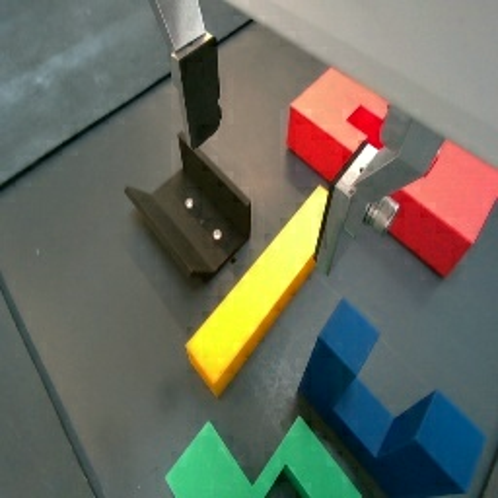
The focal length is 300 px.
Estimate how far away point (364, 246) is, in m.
0.36
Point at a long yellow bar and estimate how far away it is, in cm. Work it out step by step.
Location: (224, 343)
Endpoints: (246, 274), (285, 303)
Apparent size = sqrt((285 - 246)^2 + (303 - 274)^2) = 49 px
True size ≈ 4.5 cm
Depth = focal length * true size / apparent size = 300 * 4.5 / 49 = 27.6 cm
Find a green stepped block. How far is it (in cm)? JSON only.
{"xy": [207, 469], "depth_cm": 23.2}
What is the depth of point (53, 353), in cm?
30.2
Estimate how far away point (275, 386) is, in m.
0.29
